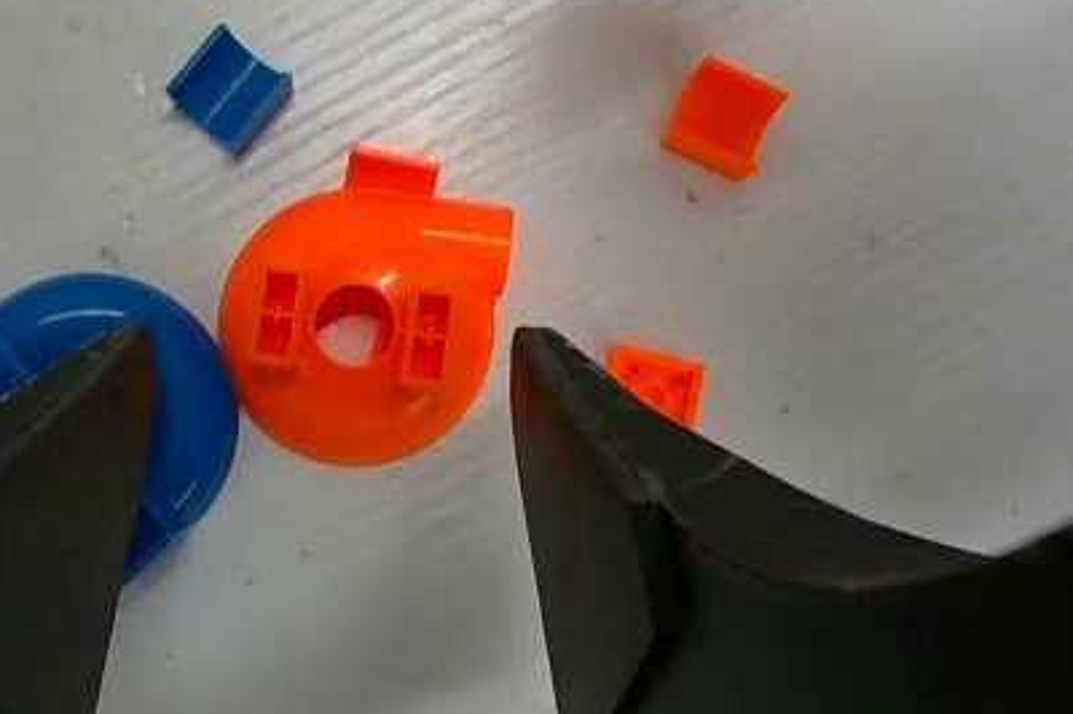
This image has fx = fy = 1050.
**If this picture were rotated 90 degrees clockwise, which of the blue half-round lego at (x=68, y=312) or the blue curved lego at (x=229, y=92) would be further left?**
the blue half-round lego

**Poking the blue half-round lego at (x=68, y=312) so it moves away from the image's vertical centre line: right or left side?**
right

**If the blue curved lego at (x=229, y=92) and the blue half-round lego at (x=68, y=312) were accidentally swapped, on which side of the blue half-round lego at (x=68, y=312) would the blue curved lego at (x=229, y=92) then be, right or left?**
left

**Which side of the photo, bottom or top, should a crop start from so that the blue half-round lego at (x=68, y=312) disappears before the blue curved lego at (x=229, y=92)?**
bottom

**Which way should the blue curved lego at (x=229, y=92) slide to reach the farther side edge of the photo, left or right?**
right

